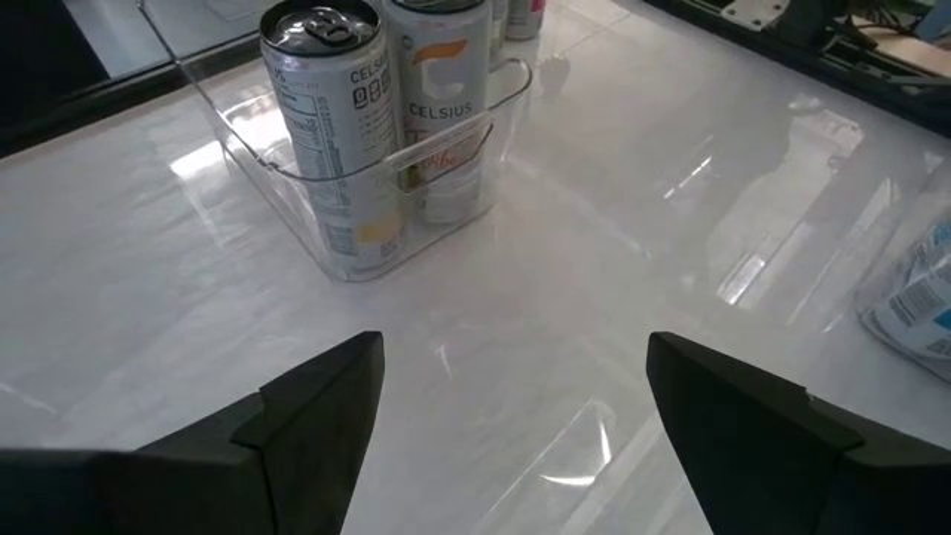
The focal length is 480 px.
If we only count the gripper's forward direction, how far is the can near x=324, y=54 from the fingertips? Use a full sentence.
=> Ignoring sideways offset, the can near x=324, y=54 is ahead of the fingertips along the approach axis by 129mm.
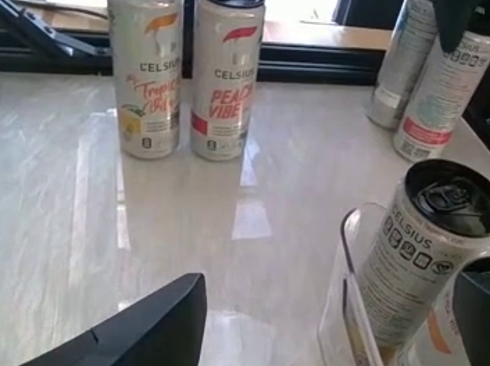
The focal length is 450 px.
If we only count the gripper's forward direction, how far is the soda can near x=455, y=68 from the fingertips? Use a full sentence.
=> Ignoring sideways offset, the soda can near x=455, y=68 is ahead of the fingertips along the approach axis by 355mm.
